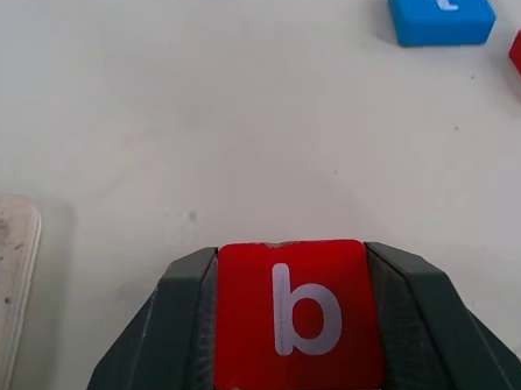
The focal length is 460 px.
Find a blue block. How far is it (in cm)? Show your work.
Position in the image: (435, 9)
Opposite edges: (391, 11), (491, 8)
Apparent span = √((491 - 391)² + (11 - 8)²) = 100 px
Physical span ≈ 3.4 cm
Depth = focal length × physical span / apparent span = 460 × 3.4 / 100 = 15.6 cm
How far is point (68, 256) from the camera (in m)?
0.128
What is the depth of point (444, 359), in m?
0.062
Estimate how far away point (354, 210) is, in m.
0.131
